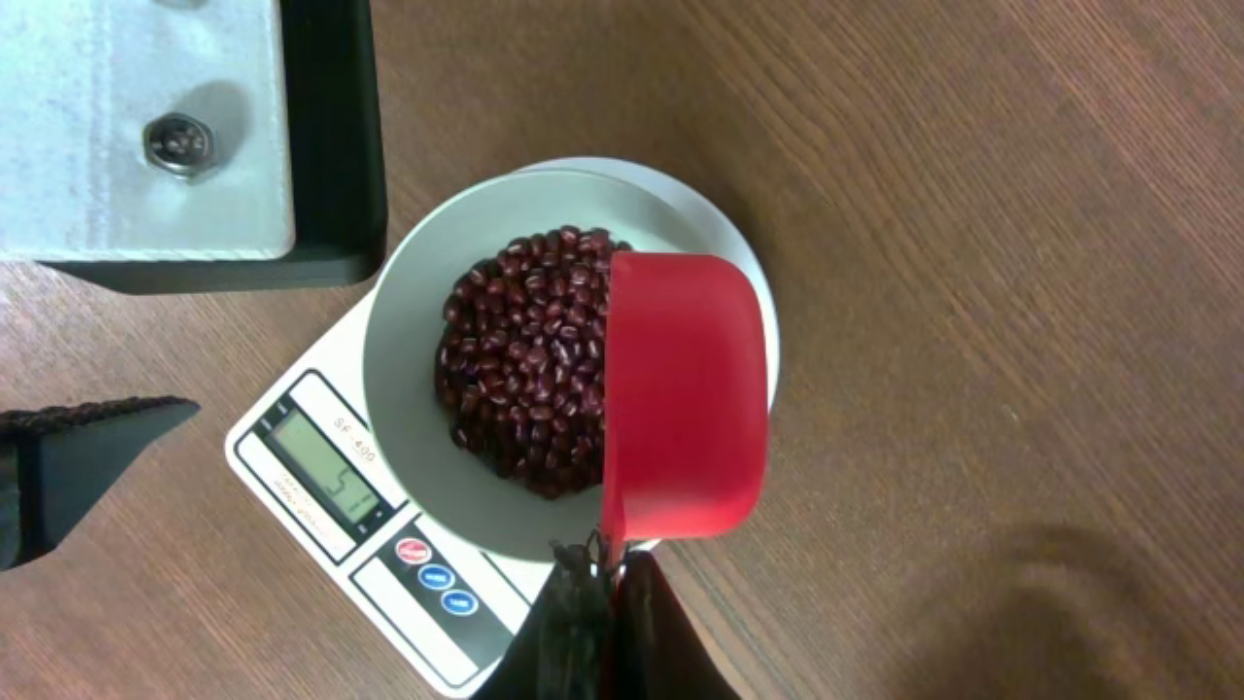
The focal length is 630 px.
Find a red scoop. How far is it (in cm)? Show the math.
Pixel: (685, 341)
Edge pixels: (606, 399), (766, 401)
Size in the image = sqrt((766 - 606)^2 + (401 - 399)^2) = 160 px
True size: about 2.6 cm
Distance from the camera = focal length * true size / size in the image = 630 * 2.6 / 160 = 10.2 cm
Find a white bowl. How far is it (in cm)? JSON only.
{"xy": [525, 203], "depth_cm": 20.3}
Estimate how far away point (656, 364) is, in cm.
9.7
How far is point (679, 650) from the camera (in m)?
0.063
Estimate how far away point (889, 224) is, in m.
0.268
